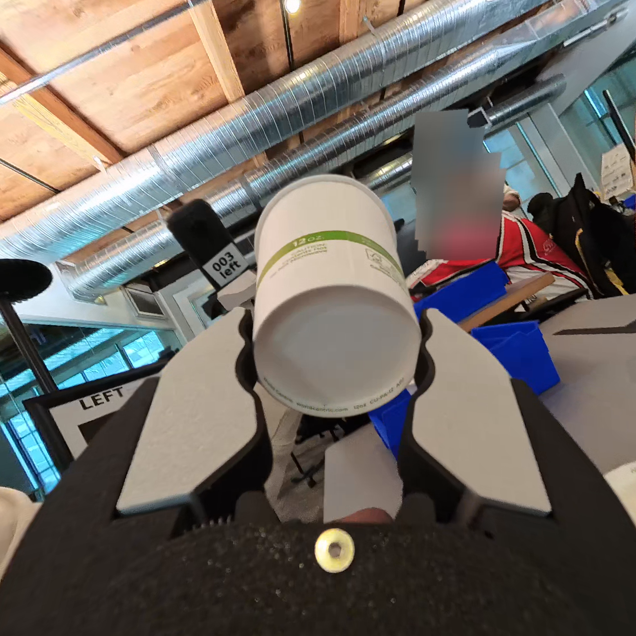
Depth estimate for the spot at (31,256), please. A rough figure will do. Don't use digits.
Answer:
Ten feet.
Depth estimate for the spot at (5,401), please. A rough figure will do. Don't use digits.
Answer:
Twelve feet.
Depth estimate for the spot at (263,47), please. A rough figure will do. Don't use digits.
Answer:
Nine feet.
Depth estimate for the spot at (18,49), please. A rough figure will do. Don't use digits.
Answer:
Seven feet.
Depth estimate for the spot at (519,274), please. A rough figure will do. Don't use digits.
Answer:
Three feet.
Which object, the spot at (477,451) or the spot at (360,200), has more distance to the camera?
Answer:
The spot at (360,200).
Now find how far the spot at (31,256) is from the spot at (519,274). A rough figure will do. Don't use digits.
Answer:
Twelve feet.
